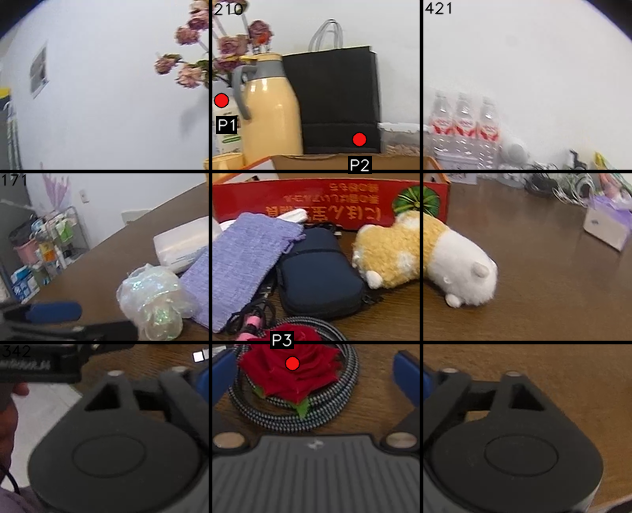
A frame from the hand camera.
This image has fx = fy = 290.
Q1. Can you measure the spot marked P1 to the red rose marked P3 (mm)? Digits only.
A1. 758

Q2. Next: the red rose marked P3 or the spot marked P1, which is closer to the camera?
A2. red rose marked P3

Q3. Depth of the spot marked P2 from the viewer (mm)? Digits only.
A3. 650

